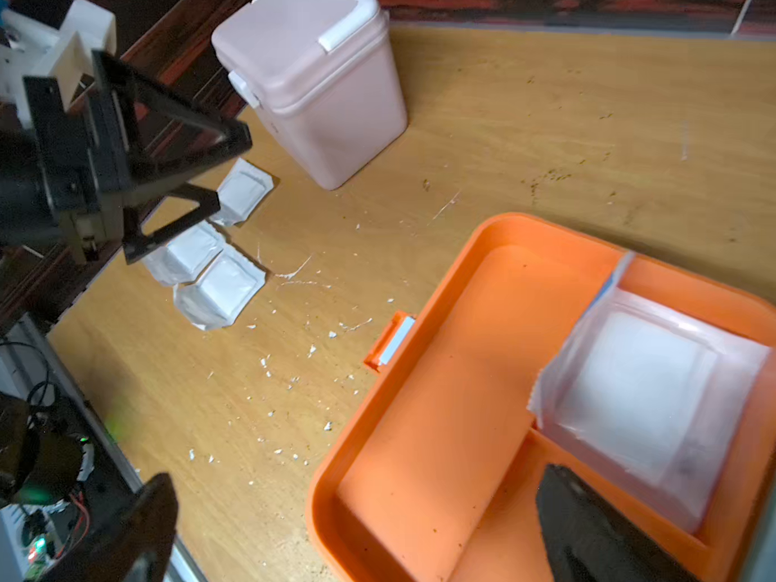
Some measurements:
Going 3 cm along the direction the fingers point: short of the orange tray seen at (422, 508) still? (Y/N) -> Y
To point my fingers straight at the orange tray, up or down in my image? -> down
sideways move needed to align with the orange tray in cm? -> right: 3.7 cm
